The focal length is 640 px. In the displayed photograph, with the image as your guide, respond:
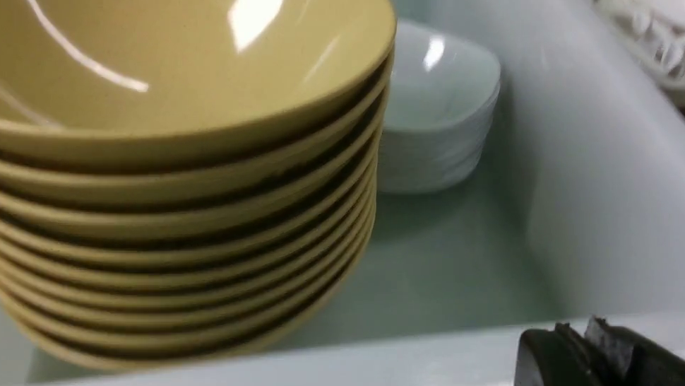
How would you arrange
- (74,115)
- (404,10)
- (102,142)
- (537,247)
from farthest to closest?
1. (404,10)
2. (537,247)
3. (74,115)
4. (102,142)

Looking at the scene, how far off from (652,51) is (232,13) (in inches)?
13.03

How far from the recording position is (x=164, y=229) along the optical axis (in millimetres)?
246

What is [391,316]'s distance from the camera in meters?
0.418

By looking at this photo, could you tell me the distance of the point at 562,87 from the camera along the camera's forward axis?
1.352 ft

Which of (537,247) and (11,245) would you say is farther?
(537,247)

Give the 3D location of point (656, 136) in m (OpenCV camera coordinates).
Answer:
(0.158, -0.028, 0.326)

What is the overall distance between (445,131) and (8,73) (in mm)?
266

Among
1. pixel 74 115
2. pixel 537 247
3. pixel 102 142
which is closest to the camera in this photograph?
pixel 102 142

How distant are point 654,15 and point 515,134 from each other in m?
0.169

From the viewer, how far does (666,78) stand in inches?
19.40

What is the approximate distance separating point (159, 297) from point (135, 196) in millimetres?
58

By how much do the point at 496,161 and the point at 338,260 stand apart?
0.792ft

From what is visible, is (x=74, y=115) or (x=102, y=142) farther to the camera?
(x=74, y=115)

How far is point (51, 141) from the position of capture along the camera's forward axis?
0.218 meters

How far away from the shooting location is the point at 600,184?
371mm

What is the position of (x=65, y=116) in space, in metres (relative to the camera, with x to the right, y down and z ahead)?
(-0.145, -0.040, 0.335)

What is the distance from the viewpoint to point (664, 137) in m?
0.324

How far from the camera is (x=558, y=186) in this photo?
420 millimetres

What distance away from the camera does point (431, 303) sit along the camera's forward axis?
426 millimetres

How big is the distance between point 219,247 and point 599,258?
0.230 meters

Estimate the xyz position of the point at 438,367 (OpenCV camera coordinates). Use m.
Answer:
(0.034, 0.063, 0.228)

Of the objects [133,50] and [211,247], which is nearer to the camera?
[211,247]
